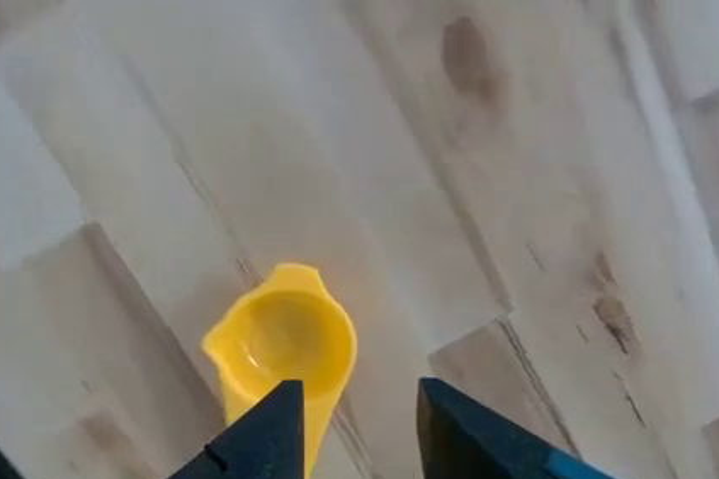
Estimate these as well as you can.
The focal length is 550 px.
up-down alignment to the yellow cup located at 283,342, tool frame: down 3.6 centimetres
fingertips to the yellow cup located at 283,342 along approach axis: 10.7 centimetres
